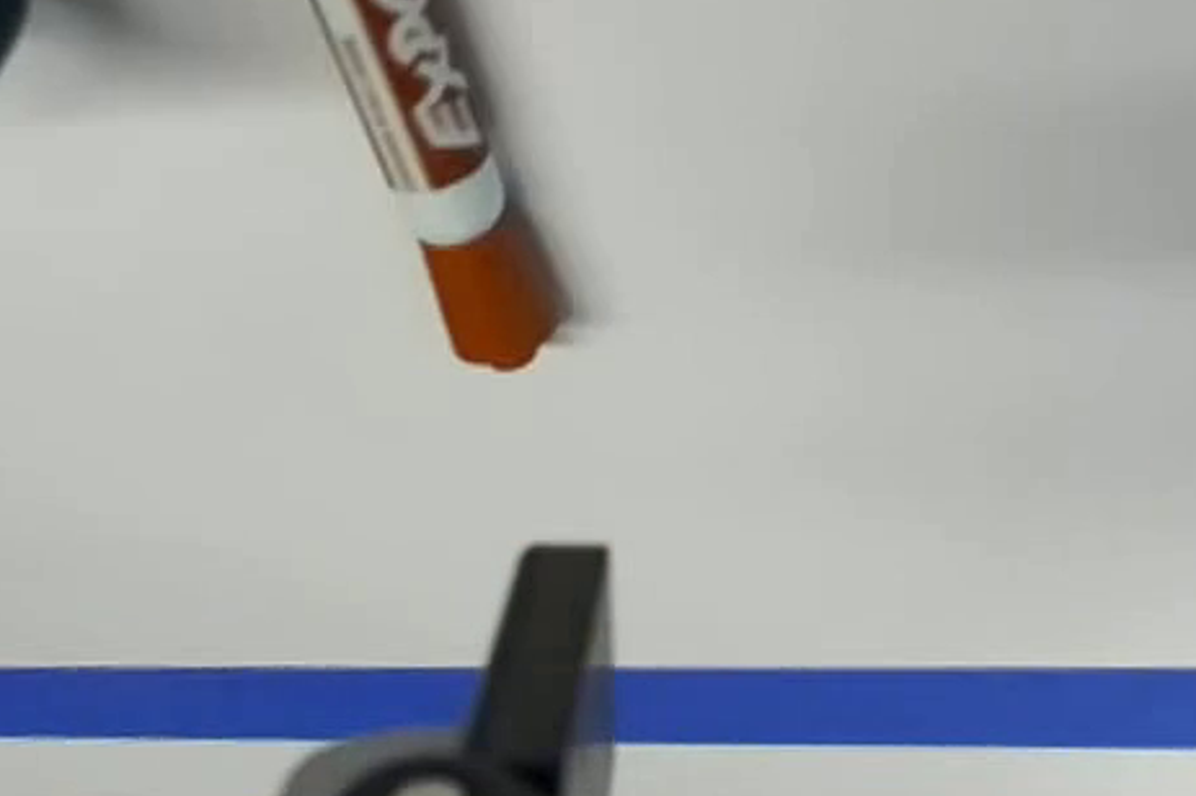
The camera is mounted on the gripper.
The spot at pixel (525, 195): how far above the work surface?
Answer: 0 mm
